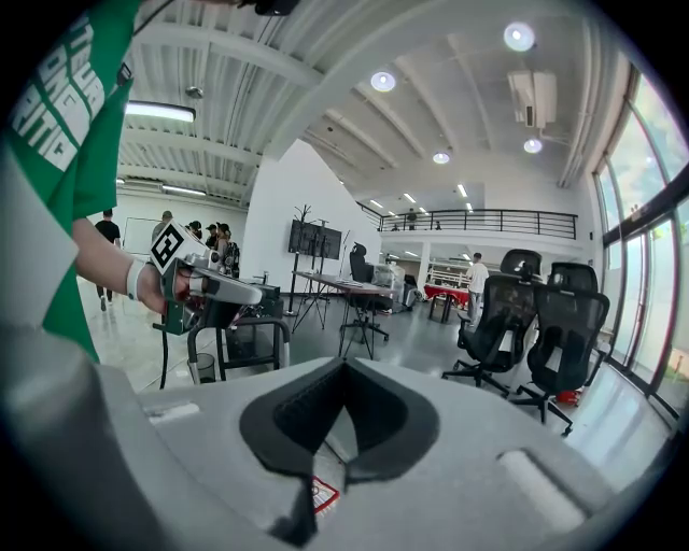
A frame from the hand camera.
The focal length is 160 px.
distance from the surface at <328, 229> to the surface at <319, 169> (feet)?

5.1ft

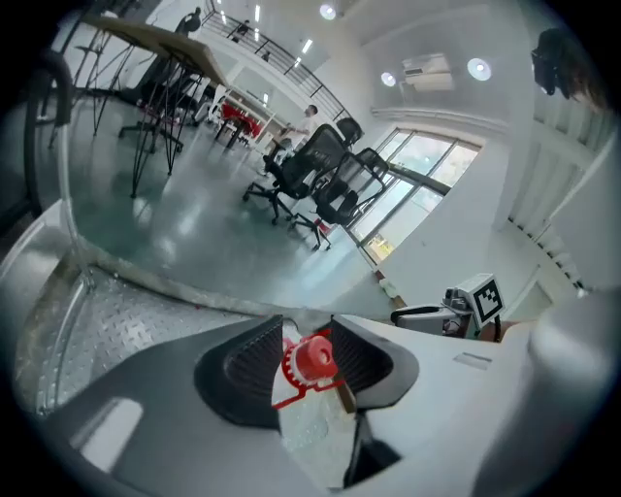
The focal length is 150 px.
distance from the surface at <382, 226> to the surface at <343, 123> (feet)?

11.1ft

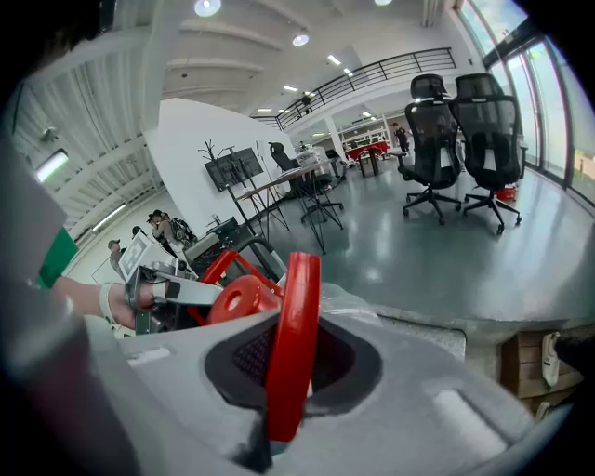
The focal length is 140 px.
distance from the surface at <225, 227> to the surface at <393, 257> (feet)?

4.3ft

